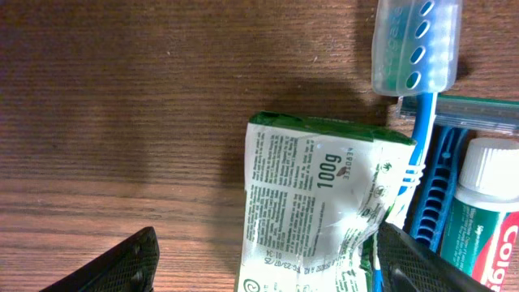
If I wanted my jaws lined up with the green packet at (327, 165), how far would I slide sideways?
right: 0.022 metres
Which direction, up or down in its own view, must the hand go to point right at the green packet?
up
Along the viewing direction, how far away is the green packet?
0.081 metres
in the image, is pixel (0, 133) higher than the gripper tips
yes
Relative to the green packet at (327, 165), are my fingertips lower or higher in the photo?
lower
